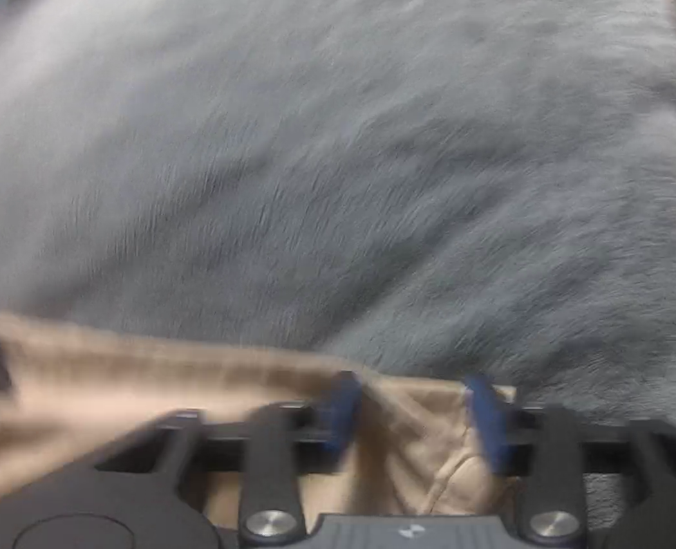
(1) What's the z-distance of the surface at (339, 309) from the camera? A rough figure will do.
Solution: 21cm
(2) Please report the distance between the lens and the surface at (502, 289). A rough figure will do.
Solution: 20cm
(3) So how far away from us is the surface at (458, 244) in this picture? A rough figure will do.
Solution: 22cm
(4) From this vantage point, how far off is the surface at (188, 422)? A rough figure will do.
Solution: 9cm
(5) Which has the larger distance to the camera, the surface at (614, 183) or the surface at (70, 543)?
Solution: the surface at (614, 183)
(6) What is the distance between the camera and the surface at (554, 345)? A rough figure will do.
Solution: 18cm
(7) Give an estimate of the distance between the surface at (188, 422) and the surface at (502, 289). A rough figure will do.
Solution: 15cm
